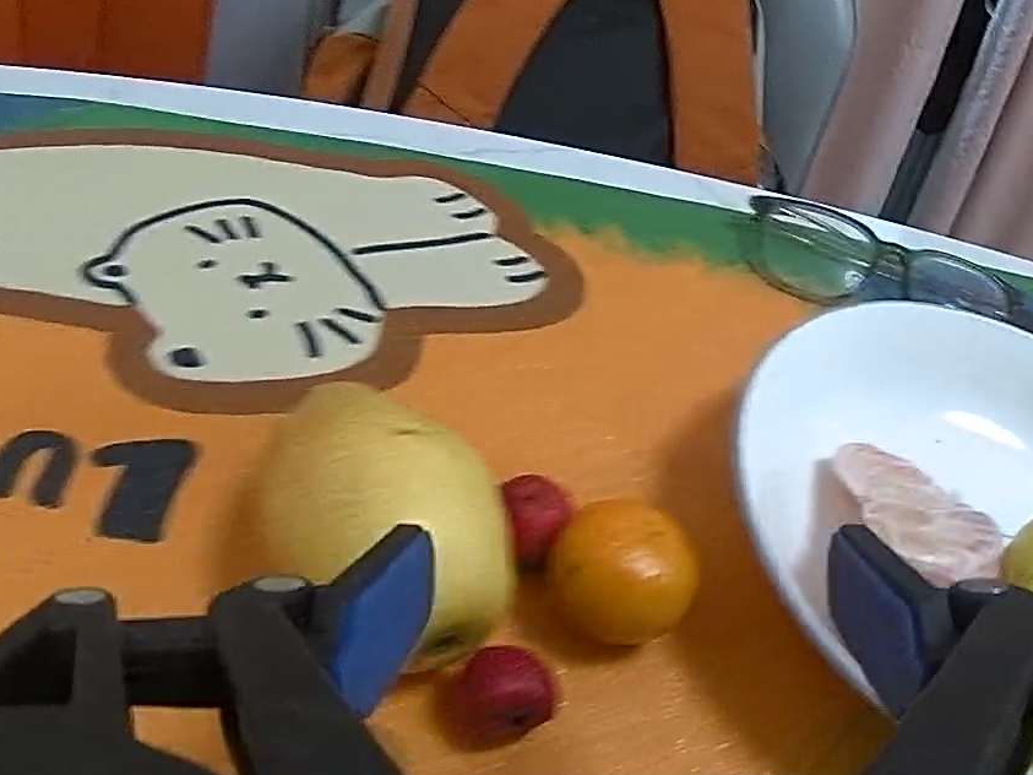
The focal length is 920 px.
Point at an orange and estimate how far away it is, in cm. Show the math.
Pixel: (625, 561)
Endpoints: (566, 527), (680, 618)
Size in the image = sqrt((680 - 566)**2 + (618 - 527)**2) = 146 px
Real size ~ 3.8 cm
Distance from the camera = focal length * real size / size in the image = 920 * 3.8 / 146 = 23.9 cm
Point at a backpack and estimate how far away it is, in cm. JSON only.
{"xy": [556, 25], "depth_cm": 65.9}
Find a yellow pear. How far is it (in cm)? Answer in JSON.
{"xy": [352, 467], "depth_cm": 19.9}
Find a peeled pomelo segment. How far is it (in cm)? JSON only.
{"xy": [951, 545], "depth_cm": 23.6}
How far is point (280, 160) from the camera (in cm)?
39.8
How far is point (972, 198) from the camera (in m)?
1.686
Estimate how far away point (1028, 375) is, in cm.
34.1
